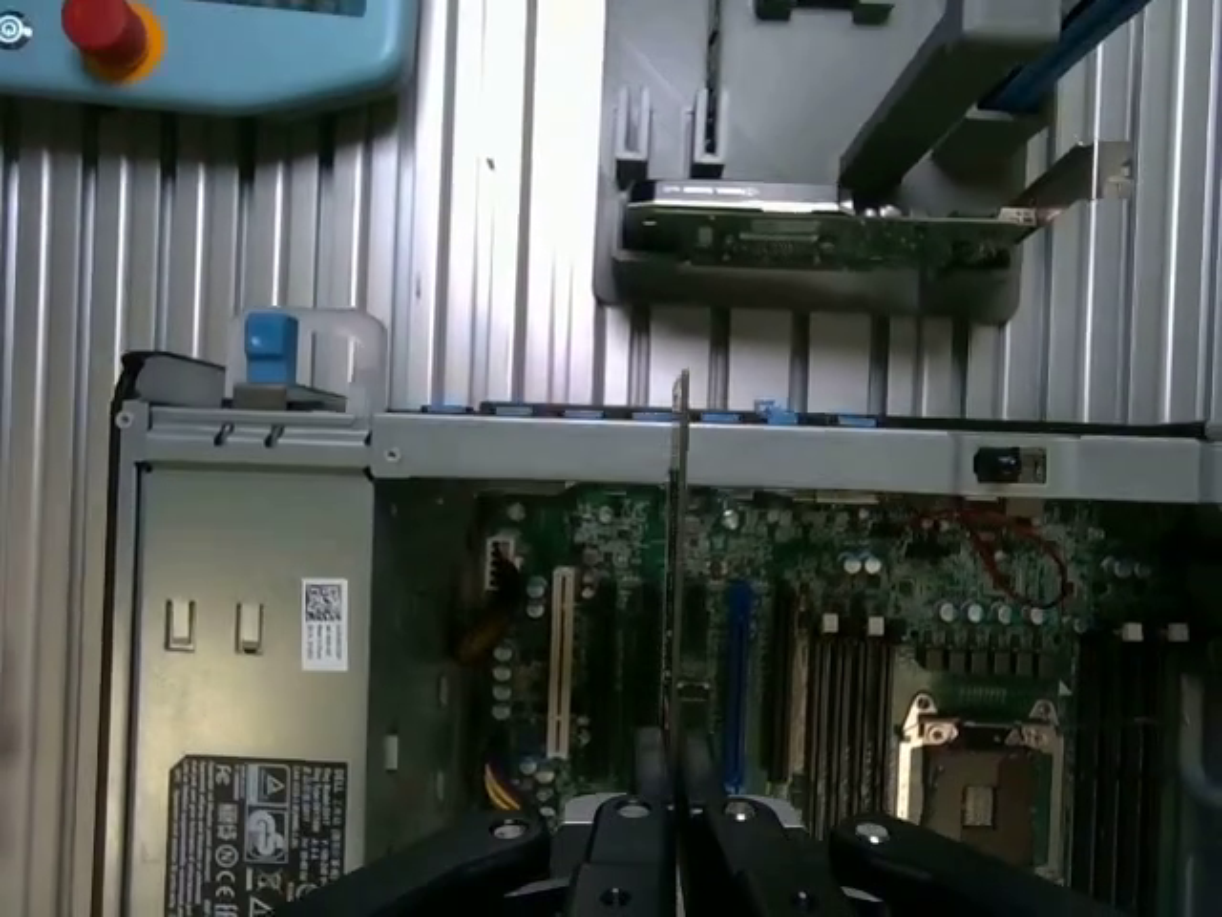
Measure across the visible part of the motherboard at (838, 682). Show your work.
Real size ≈ 31.9 cm
Endpoints: (475, 669), (1157, 694)
Size in the image = √((1157 − 475)² + (694 − 669)²) = 682 px
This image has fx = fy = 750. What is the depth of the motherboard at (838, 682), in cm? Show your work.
Depth = focal length × real size / size in the image = 750 × 31.9 / 682 = 35.1 cm
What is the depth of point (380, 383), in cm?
24.8
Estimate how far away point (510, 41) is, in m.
0.375
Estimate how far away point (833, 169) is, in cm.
36.3
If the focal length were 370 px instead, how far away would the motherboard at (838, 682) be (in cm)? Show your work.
Depth = focal length × real size / size in the image = 370 × 31.9 / 682 = 17.3 cm
